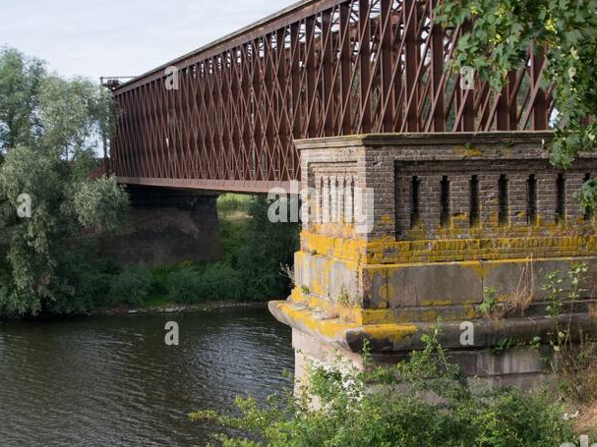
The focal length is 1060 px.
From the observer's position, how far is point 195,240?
54620mm

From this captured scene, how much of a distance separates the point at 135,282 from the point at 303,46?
17.5m

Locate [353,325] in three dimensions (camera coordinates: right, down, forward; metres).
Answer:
(0.50, 0.92, 9.50)

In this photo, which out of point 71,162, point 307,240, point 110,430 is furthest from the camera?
point 71,162

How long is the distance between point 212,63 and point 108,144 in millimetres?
13639

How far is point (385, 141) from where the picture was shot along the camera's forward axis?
962 centimetres

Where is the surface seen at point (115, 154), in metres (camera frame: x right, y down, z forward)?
(-10.68, -4.01, 62.22)

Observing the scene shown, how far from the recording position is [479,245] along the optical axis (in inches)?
383

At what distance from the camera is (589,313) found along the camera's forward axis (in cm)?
979

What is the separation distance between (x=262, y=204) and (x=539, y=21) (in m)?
43.0

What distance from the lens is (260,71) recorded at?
37.9 metres

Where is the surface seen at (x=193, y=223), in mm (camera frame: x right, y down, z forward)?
(-5425, 6, 54771)

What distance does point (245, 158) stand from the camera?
40102mm

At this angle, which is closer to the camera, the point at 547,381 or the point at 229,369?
the point at 547,381

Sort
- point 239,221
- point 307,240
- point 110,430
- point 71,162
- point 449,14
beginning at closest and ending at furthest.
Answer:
point 449,14 < point 307,240 < point 110,430 < point 71,162 < point 239,221

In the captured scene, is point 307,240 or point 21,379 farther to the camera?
point 21,379

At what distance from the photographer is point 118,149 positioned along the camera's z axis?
62.2 metres

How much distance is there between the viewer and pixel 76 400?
27199mm

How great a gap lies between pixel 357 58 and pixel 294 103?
5.25 metres

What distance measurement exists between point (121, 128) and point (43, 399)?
119ft

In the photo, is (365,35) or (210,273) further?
(210,273)

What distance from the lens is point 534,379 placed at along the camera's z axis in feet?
31.6

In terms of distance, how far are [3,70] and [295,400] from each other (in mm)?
39239
